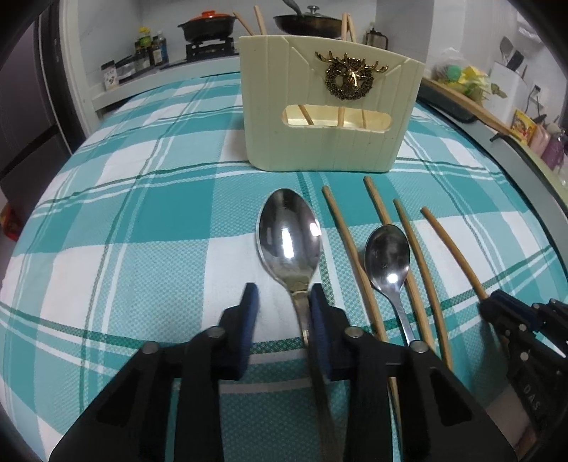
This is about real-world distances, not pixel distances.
the point at (x=191, y=256) ↔ the point at (x=158, y=132) distance:
24.3cm
the point at (x=271, y=325) ↔ the point at (x=112, y=213) distance:
18.1cm
the point at (x=136, y=301) ↔ the point at (x=358, y=277) distance:
14.6cm
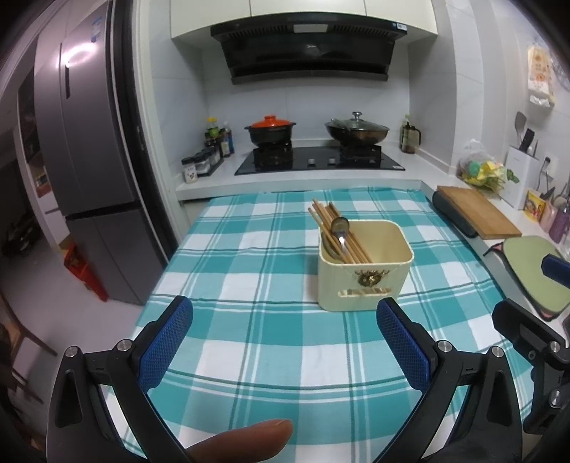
the point at (x=179, y=74) ↔ the point at (x=194, y=72) distance:
19.9cm
the point at (x=141, y=78) ↔ the point at (x=273, y=106) distance:
78.6cm
the point at (x=344, y=78) ↔ the point at (x=217, y=208) distance:
102.1cm
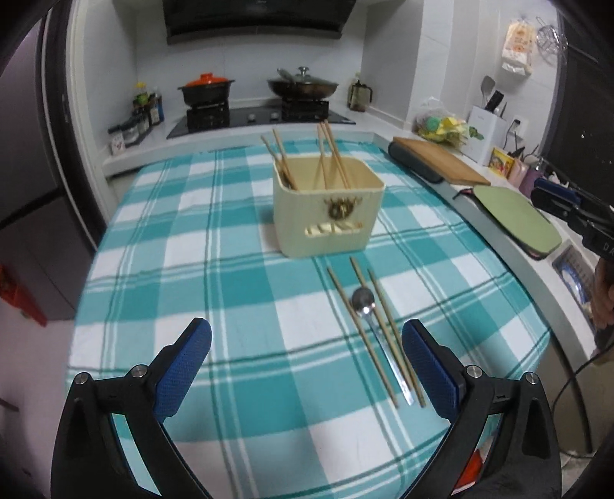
the point at (x=356, y=369) ↔ the point at (x=267, y=436) distance:
13.0cm
the point at (x=446, y=222) ↔ the point at (x=388, y=104) distance:
80.5cm
the point at (x=415, y=299) ↔ the point at (x=412, y=432) distance:
20.0cm
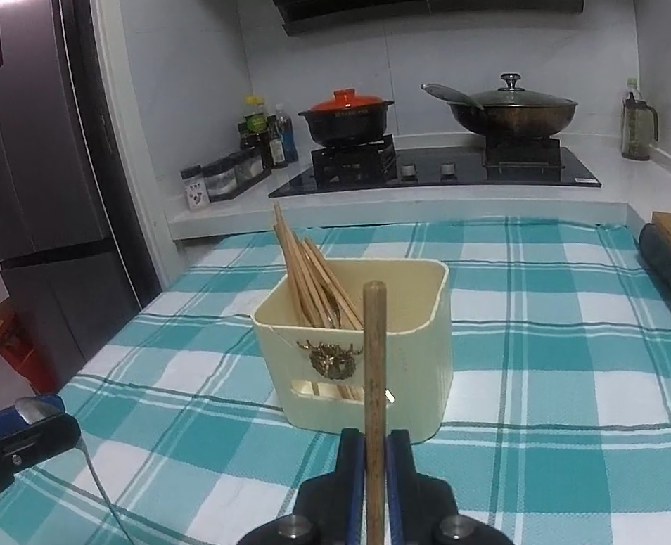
the point at (x=46, y=487) ↔ the point at (x=342, y=17) distance:
129.5cm
the point at (x=608, y=185) ↔ the point at (x=606, y=280) distance:
34.5cm
the point at (x=107, y=328) ↔ the point at (x=27, y=183) distance:
53.2cm
